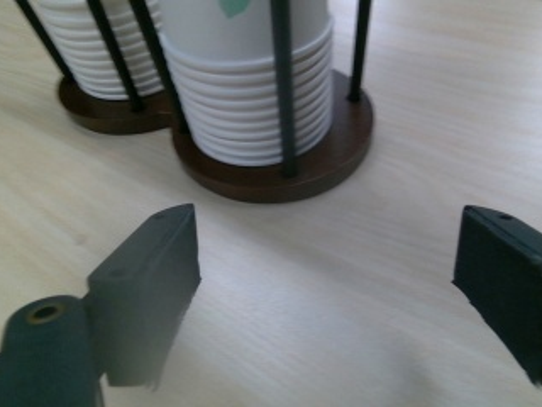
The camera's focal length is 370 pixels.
Prompt: How far from the camera would you say the point at column 258, row 301 is?
Response: 14.1 centimeters.

Prompt: depth from camera for the point at column 322, row 309
Response: 13.6 centimeters.

Prompt: The point at column 519, row 199 — depth?
Response: 15.5 centimeters.

Prompt: The point at column 221, row 238 closer than 35 centimeters to the lens? Return a boolean.
Response: True

Prompt: Depth estimate for the point at column 19, row 143, please.
Response: 22.0 centimeters.

Prompt: is the camera less than 41 centimeters away from the point at column 160, row 107
Return a boolean.
Response: True

Prompt: Please report the distance between the lens and the point at column 82, row 95.
Response: 22.5 centimeters.

